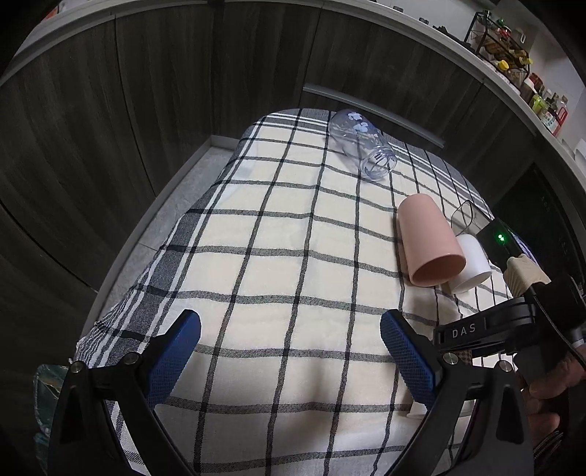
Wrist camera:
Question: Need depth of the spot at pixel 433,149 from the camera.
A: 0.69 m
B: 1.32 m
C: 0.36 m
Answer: A: 0.69 m

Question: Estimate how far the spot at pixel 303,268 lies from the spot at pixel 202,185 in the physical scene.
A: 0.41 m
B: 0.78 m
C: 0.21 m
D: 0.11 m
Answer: B: 0.78 m

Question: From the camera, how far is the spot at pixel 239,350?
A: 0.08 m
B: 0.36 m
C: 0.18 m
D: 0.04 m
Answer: C: 0.18 m

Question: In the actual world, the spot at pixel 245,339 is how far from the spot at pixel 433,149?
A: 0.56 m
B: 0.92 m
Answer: B: 0.92 m

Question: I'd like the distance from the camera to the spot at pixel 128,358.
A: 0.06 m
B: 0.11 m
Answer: A: 0.06 m

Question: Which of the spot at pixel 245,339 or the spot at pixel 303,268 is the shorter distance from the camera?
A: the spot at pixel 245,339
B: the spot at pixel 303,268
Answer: A: the spot at pixel 245,339

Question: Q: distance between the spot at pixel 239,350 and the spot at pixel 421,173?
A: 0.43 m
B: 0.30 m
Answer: A: 0.43 m

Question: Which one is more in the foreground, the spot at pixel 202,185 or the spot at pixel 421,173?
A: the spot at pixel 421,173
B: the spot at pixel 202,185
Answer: A: the spot at pixel 421,173

